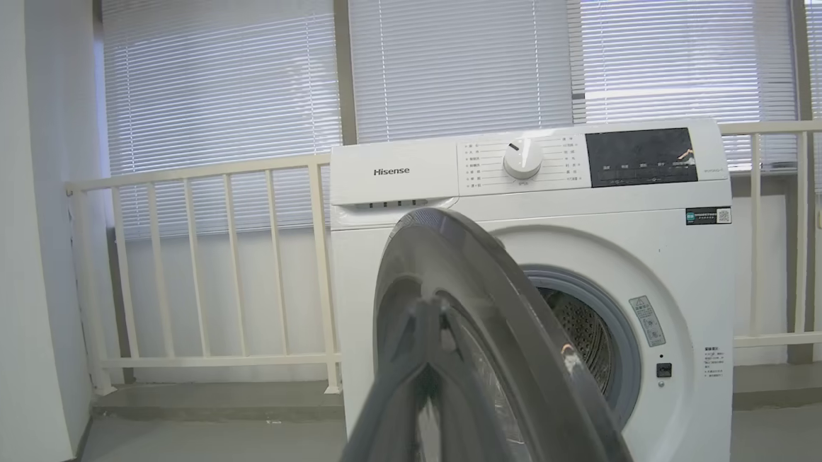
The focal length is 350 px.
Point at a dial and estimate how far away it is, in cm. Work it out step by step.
Location: (521, 158)
Opposite edges: (503, 159), (541, 159)
Apparent span = 541 - 503 = 38 px
Real span ≈ 5.3 cm
Distance = focal length × real span / apparent span = 350 × 5.3 / 38 = 48.8 cm
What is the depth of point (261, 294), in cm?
133.7
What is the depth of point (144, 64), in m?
1.369
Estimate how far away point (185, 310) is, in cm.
137.5
